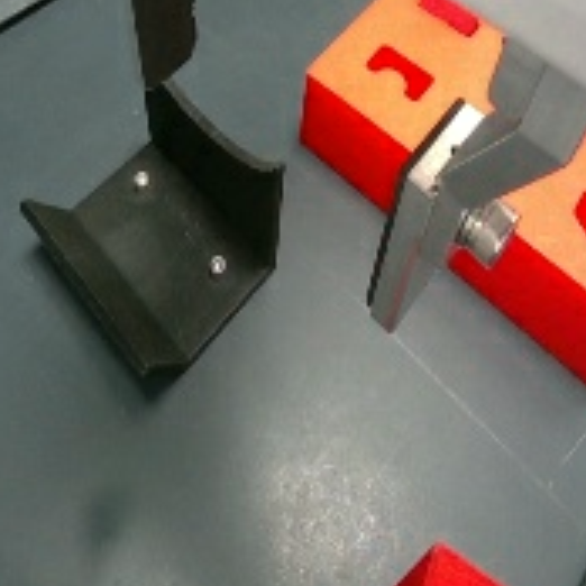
**If you stretched a string from the dark fixture near (159, 254) straight to the spot at pixel (119, 234), how long would it be, in cm?**
3.0 cm.

**What is the distance between the camera and the dark fixture near (159, 254), in cm?**
33.3 cm.

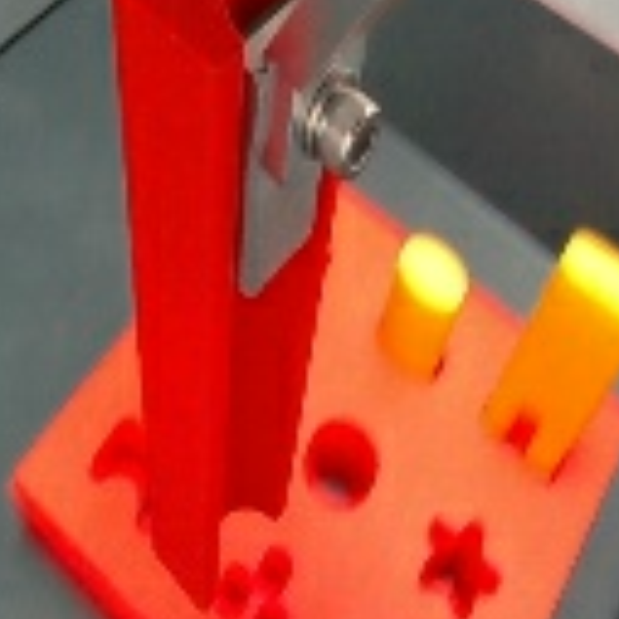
**If you stretched a string from the spot at pixel (192, 134) straight to the spot at pixel (484, 314), how long would it be, in cm?**
33.5 cm.

**What is the distance between the camera and the spot at pixel (265, 562), in cm?**
36.4 cm.

